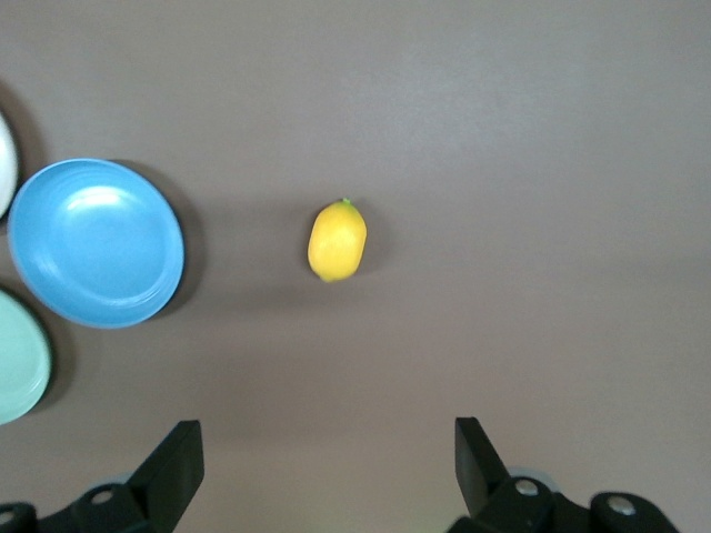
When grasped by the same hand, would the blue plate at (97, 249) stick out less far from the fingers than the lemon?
no
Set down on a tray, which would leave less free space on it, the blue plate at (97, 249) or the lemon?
the blue plate
